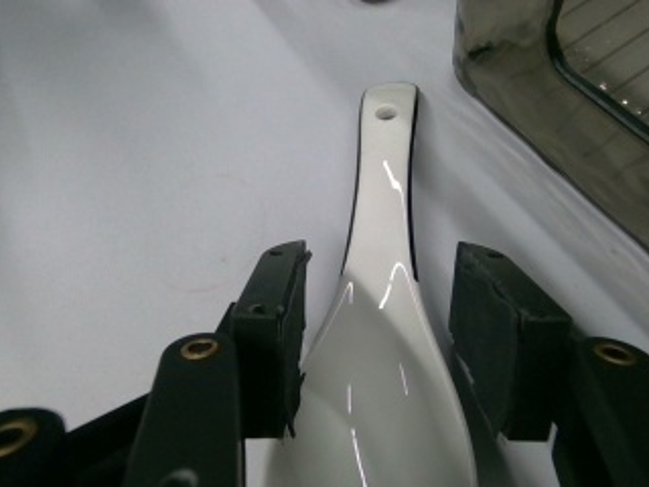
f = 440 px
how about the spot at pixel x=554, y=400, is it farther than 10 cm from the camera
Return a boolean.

False

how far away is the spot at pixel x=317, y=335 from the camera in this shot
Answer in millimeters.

91

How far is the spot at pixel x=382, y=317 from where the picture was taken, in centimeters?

8.7

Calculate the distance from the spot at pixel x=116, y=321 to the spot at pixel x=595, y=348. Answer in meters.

0.120

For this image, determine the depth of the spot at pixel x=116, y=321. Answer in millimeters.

130

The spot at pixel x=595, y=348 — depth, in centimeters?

6.1

